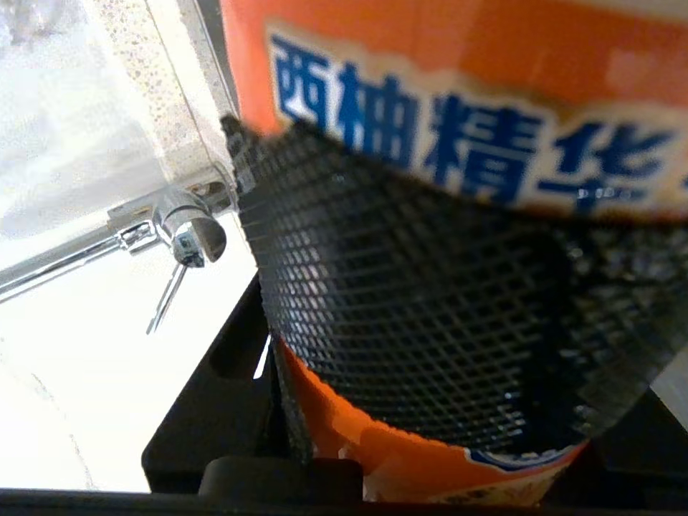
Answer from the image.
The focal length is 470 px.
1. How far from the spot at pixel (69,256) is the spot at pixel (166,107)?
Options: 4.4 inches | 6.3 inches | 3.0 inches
6.3 inches
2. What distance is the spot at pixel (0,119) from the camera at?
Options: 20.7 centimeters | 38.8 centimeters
38.8 centimeters
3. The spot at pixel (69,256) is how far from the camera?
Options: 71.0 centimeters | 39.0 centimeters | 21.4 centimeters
39.0 centimeters
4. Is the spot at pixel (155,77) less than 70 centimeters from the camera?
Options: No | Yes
Yes
